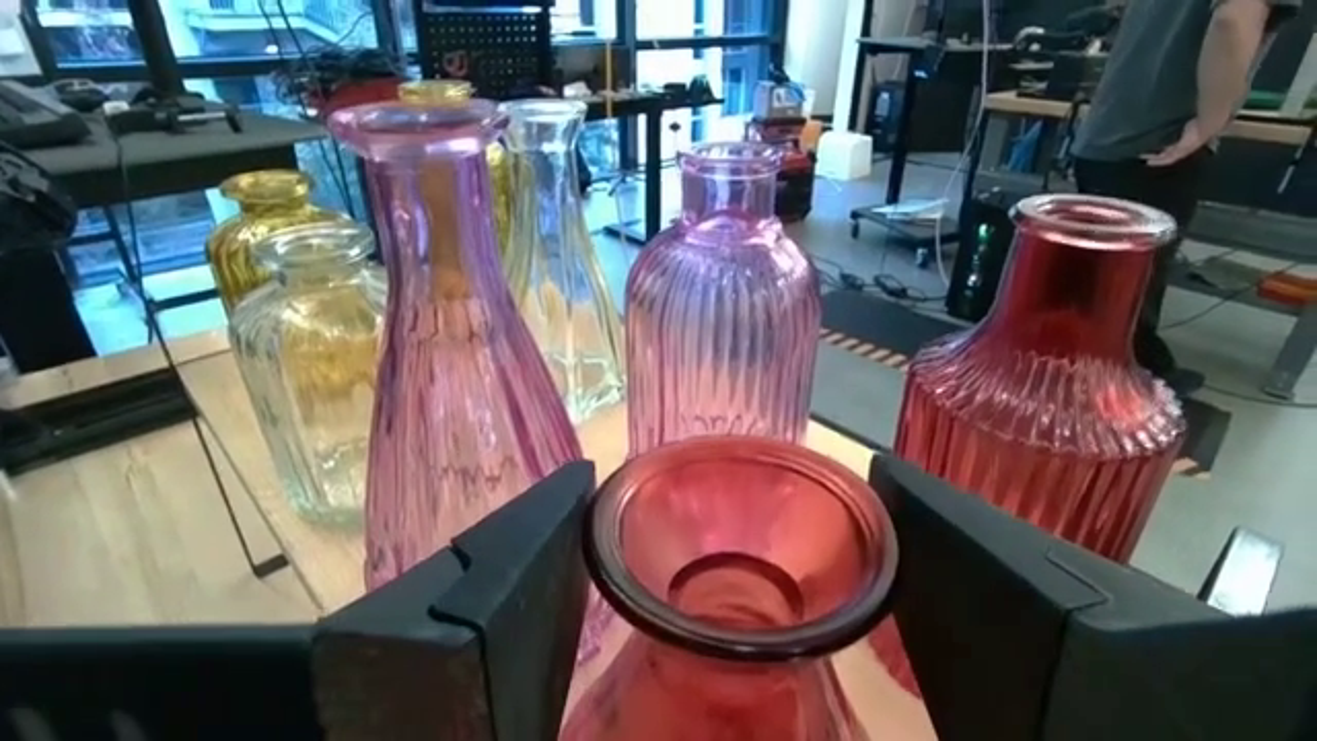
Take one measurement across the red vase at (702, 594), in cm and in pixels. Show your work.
Real size ≈ 3.5 cm
Edge pixels: (595, 580), (878, 617)
Size in pixels = √((878 − 595)² + (617 − 580)²) = 285 px
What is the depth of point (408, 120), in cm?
12.4
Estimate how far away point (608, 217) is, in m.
3.661
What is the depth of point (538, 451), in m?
0.159
